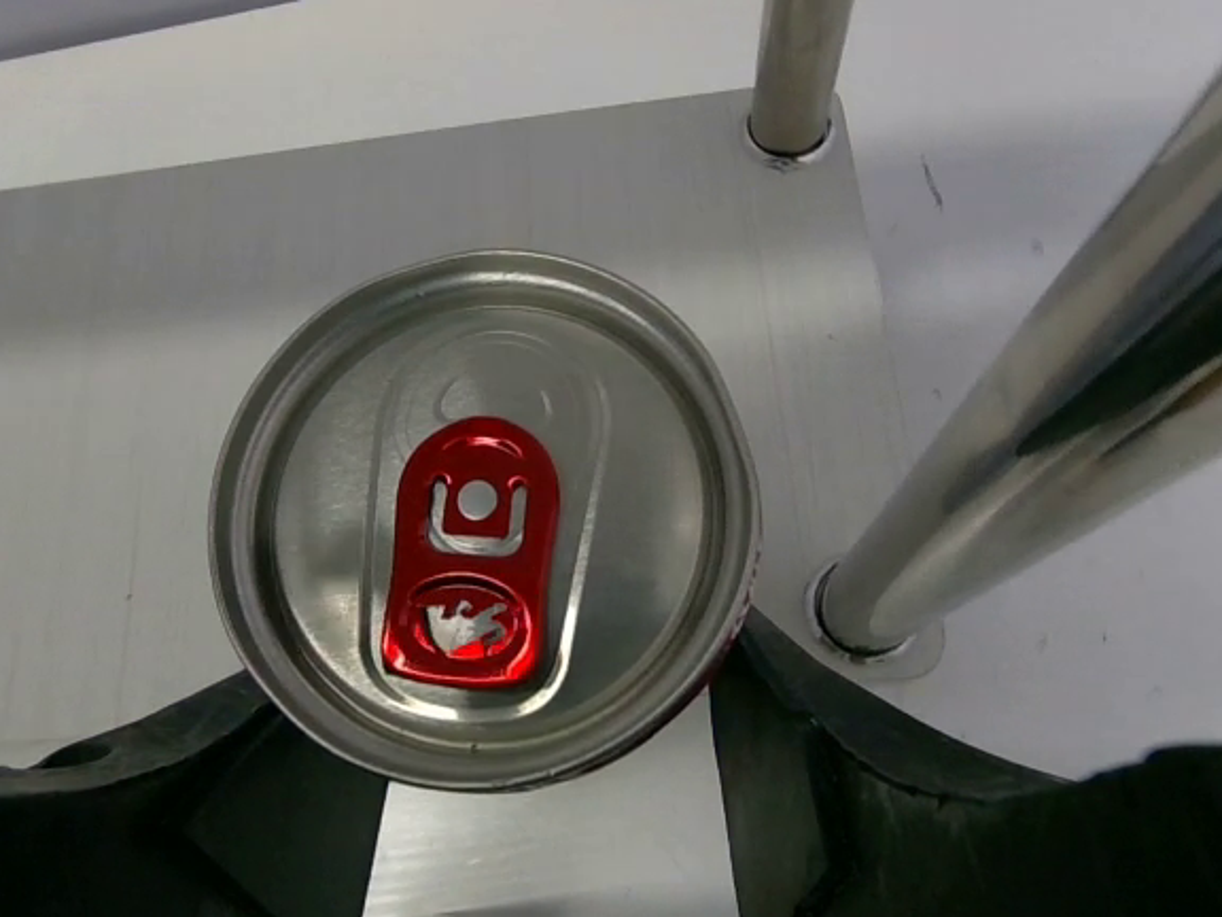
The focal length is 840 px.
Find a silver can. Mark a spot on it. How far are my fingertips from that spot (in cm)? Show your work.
Where the fingertips would meet: at (556, 609), depth ~ 14.9 cm
Silver can: at (486, 529), depth ~ 8.0 cm
Ahead = object depth - fingertip depth = 8.0 - 14.9 = -6.9 cm
Right of the fingertips ~ -0.4 cm
Down from the fingertips ~ -1.6 cm
Distance = sqrt(ahead**2 + right**2 + down**2) = sqrt((-6.9)**2 + (-0.4)**2 + (-1.6)**2) = 7.1 cm
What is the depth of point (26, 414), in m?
0.270
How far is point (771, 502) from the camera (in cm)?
23.6
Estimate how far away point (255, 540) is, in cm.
8.2
